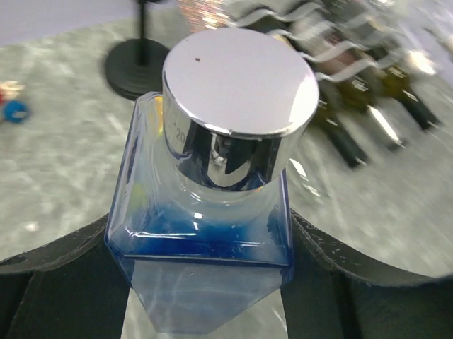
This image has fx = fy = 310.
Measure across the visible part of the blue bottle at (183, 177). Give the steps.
Physical size ≈ 5.7 cm
Edges: (120, 168), (286, 193)
Apparent size = √((286 - 120)² + (193 - 168)²) = 168 px
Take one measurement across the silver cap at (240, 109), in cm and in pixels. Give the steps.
Physical size ≈ 4.6 cm
Edges: (240, 29), (240, 190)
Apparent size = 190 - 29 = 161 px
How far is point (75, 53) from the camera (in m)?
0.45
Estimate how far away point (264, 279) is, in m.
0.10
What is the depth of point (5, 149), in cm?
36.2
